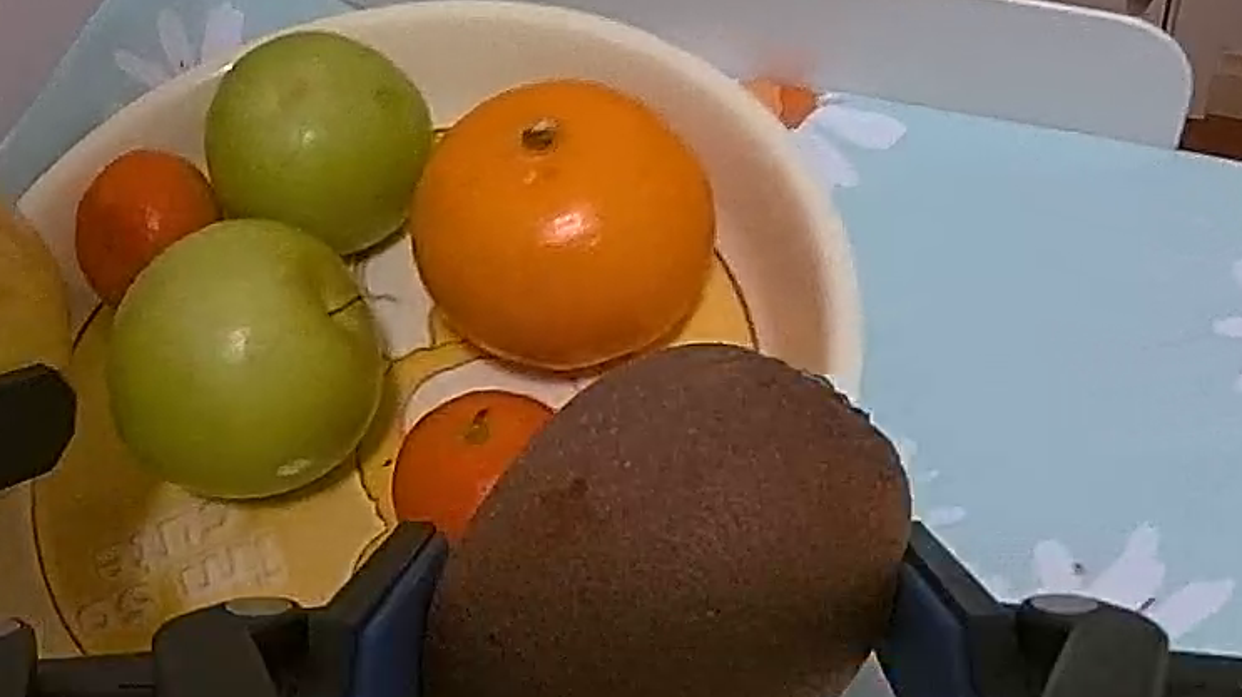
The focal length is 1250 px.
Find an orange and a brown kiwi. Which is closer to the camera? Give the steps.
Orange: pixel (564, 216), depth ≈ 23.6 cm
Brown kiwi: pixel (676, 579), depth ≈ 11.4 cm
Comparison: 11.4 < 23.6
Closer to the camera: brown kiwi
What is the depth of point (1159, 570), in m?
0.23
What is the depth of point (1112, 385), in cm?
25.5
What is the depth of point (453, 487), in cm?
21.7
